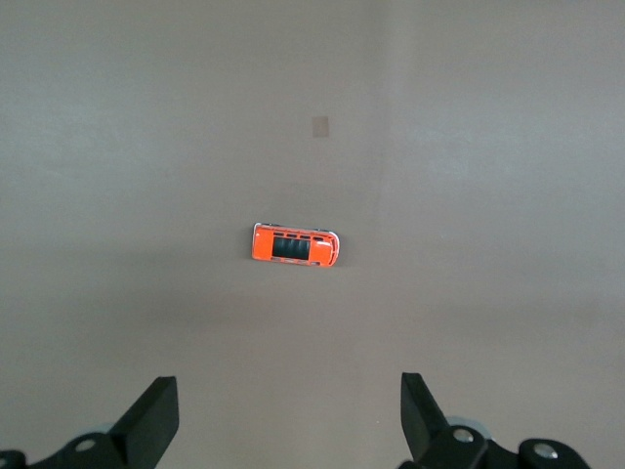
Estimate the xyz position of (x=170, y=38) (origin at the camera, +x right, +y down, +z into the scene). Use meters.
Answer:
(-0.206, -0.284, 0.533)

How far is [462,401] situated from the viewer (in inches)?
24.09

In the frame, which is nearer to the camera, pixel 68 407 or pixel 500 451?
pixel 500 451

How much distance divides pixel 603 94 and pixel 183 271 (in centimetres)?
68.2

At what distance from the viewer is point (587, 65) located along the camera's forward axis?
0.55 m

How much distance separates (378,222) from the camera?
57.3cm

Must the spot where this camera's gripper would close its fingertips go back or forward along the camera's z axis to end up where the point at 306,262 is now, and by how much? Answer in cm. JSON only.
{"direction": "forward", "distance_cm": 36.1}

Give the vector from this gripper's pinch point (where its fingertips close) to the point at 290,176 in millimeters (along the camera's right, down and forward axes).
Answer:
(-27, -155, 398)

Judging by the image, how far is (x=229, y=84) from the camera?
543mm

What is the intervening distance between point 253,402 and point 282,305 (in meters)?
0.17

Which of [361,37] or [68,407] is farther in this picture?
[68,407]

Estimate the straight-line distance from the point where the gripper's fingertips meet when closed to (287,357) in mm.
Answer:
450

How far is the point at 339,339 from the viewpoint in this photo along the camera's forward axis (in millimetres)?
594

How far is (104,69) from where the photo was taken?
53.6cm

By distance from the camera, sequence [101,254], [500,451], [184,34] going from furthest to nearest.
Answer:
[101,254] → [184,34] → [500,451]

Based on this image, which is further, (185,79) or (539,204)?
(539,204)

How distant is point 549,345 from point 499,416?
14.2 centimetres

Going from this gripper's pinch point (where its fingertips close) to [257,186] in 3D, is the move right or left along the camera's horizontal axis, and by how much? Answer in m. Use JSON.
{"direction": "left", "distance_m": 0.076}

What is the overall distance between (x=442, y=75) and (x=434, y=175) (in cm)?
14.4

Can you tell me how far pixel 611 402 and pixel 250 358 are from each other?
1.955 ft

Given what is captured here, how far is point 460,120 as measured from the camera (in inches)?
21.95

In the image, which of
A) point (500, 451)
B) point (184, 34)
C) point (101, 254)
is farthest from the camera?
point (101, 254)

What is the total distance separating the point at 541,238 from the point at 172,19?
636 mm

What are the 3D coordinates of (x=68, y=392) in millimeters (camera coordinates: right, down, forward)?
(-391, 243, 594)

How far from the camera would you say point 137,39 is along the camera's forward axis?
532mm

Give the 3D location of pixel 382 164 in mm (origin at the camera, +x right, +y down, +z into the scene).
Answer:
(99, -110, 563)

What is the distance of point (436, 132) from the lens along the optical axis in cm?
55.9
